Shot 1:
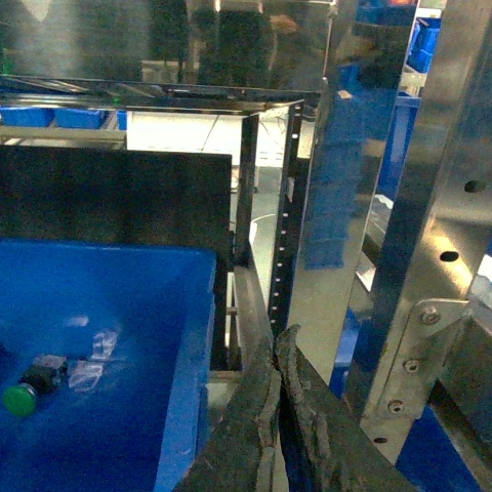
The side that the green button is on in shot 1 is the left.
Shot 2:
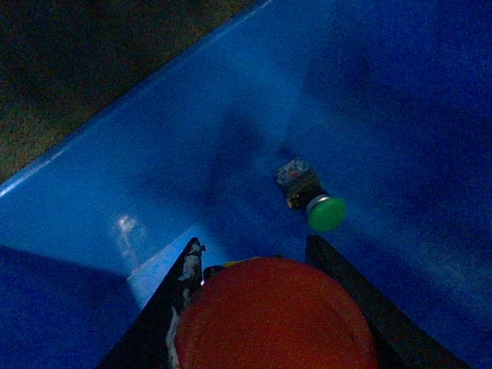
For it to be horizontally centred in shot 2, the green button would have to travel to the left.
